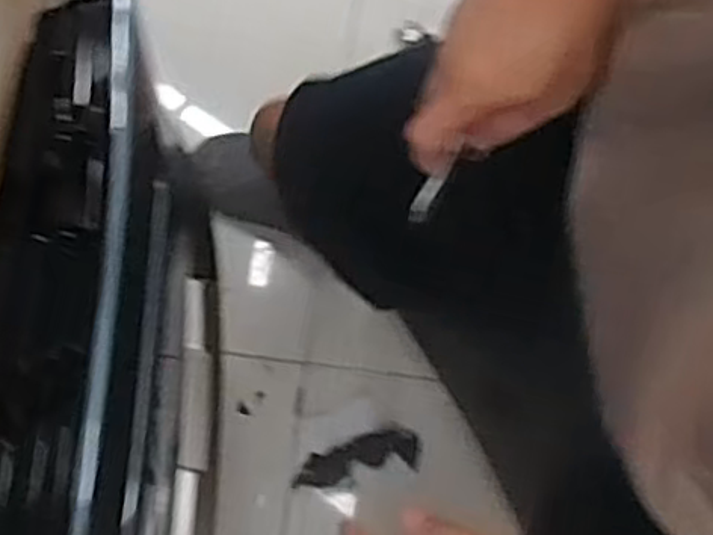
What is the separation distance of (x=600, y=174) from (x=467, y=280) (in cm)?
28.0

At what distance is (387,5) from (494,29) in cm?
96.4

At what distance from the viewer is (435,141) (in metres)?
0.496

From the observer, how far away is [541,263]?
28.30 inches

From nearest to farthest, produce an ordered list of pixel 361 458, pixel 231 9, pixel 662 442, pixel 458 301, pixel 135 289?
1. pixel 662 442
2. pixel 458 301
3. pixel 135 289
4. pixel 361 458
5. pixel 231 9

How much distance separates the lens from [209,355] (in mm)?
864

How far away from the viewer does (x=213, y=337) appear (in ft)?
2.881

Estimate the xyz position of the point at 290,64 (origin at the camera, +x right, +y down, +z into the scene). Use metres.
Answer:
(-0.103, -0.319, 1.458)

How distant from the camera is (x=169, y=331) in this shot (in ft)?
2.787

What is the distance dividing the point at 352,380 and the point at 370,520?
169mm

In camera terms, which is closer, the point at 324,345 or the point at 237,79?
the point at 324,345

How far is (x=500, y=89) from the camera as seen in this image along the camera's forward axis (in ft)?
1.525

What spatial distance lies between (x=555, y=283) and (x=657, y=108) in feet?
1.045

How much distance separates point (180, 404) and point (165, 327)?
7.2 centimetres

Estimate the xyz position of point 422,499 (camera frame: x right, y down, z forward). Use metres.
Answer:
(0.076, 0.270, 1.096)

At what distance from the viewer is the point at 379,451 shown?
3.640ft

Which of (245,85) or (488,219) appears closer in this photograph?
(488,219)

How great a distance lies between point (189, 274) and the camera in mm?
881

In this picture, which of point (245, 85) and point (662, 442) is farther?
point (245, 85)

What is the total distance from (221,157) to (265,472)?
0.396 meters

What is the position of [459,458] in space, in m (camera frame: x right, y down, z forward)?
(0.122, 0.225, 1.112)

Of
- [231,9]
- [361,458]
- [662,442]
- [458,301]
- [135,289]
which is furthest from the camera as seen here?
[231,9]

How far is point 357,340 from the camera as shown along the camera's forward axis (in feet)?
3.875
